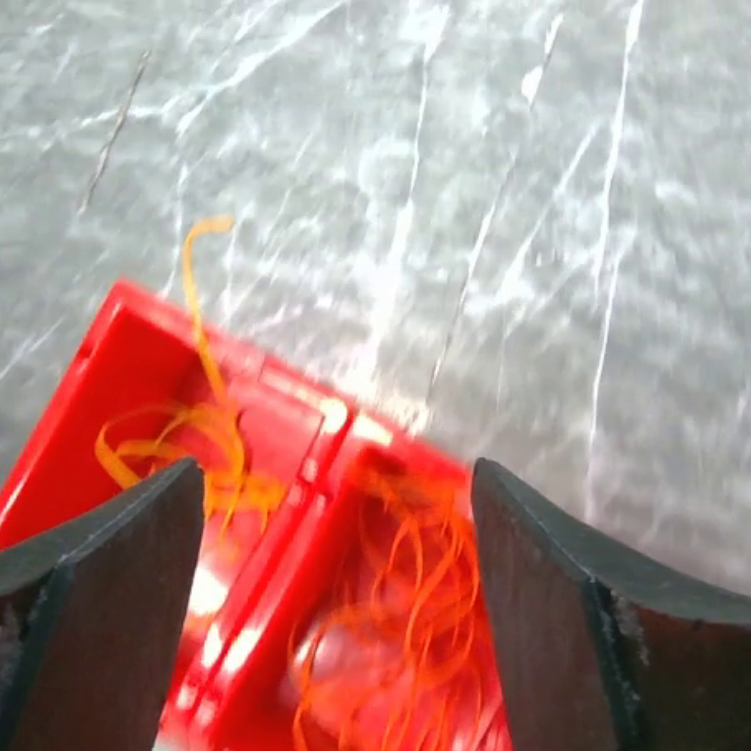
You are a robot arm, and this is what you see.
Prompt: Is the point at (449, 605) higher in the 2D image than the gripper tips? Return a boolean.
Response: False

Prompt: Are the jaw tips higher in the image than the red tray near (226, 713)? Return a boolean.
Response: True

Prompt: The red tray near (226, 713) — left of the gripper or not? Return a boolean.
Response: True

